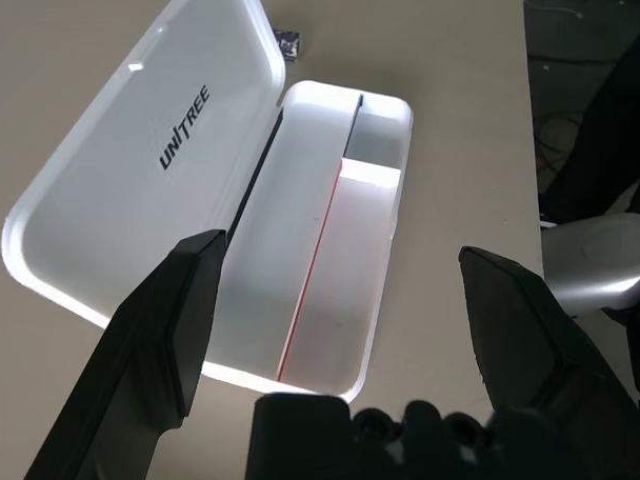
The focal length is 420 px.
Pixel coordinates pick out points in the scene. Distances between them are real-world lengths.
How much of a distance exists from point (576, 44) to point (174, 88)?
1.623 m

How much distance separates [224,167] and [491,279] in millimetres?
164

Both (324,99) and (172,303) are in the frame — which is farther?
(324,99)

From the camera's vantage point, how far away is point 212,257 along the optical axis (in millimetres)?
109

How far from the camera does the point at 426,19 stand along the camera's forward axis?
35.4 cm

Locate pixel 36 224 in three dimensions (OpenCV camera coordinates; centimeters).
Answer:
(-8.9, -0.5, 12.8)

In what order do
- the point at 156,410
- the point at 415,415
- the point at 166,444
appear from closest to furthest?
the point at 415,415 → the point at 156,410 → the point at 166,444

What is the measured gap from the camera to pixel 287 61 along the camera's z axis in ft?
1.067

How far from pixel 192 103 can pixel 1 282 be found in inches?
5.56

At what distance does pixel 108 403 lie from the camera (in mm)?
66

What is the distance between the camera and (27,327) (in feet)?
0.673

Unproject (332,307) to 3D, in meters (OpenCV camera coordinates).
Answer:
(0.006, 0.035, 0.213)

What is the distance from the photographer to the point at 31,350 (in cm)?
19.9

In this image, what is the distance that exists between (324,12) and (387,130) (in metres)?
0.159

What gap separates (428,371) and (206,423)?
0.105 m

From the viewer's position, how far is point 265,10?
362 millimetres

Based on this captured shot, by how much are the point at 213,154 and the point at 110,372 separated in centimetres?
16.5

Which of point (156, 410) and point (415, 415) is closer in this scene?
point (415, 415)

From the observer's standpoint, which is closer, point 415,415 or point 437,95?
point 415,415

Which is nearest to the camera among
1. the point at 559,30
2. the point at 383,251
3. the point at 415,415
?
the point at 415,415

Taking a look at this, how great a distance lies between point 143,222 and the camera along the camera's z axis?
6.95 inches

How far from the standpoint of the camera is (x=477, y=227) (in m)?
0.241

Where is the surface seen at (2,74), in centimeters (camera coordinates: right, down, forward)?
(-24.5, -12.8, 31.3)
